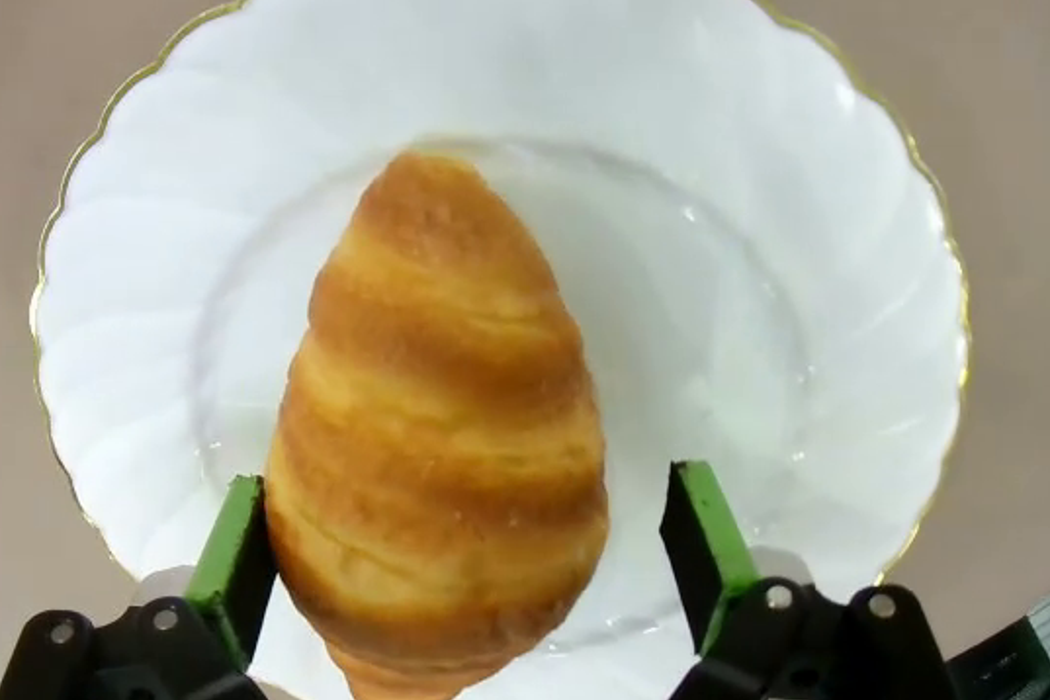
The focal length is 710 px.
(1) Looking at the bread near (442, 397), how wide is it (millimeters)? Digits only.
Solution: 61
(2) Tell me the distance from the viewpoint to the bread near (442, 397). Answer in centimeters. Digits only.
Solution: 11.4
